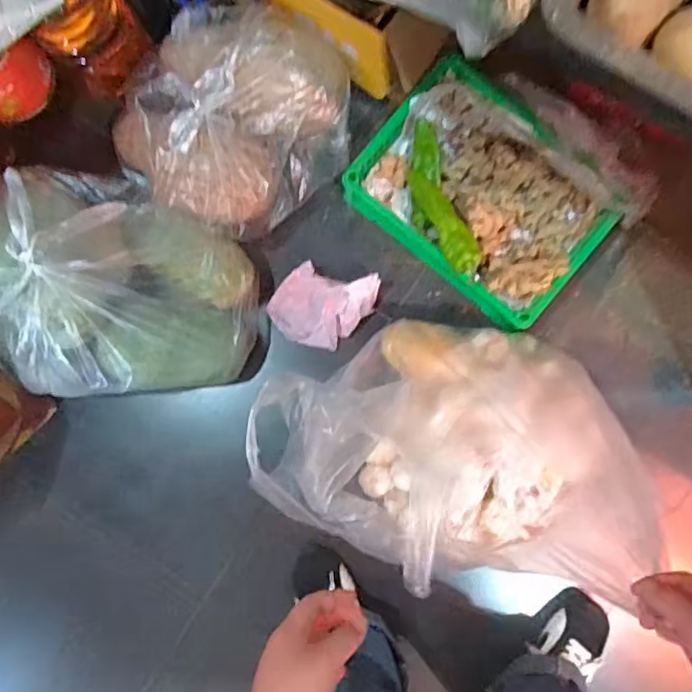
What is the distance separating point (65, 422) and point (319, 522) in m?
0.55

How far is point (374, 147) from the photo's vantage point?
102.2 centimetres

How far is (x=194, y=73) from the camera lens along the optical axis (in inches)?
38.25

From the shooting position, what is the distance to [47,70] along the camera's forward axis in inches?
38.60

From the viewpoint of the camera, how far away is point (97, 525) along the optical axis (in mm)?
1114

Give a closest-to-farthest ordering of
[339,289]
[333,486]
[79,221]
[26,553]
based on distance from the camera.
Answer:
[333,486] < [79,221] < [339,289] < [26,553]

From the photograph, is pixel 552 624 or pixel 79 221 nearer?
pixel 79 221

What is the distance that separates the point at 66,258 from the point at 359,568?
73.0cm

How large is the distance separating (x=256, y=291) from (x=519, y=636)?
2.544 feet

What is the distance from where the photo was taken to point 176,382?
964 mm

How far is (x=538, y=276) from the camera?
0.97 m

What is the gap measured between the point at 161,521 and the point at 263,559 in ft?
0.70

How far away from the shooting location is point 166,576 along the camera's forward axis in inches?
43.72

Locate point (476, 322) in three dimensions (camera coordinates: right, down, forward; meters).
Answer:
(0.246, -0.045, 1.100)

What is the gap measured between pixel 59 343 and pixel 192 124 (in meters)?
0.39

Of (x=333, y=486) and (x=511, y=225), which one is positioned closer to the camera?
(x=333, y=486)

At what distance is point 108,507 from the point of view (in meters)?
1.11

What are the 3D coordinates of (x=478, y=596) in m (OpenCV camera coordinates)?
(0.245, 0.462, 1.073)

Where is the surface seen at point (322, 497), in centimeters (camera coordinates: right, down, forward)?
(-3.2, 20.1, 77.2)

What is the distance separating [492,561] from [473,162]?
693 mm

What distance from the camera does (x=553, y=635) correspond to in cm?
100.3

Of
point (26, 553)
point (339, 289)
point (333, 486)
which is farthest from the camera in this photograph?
point (26, 553)
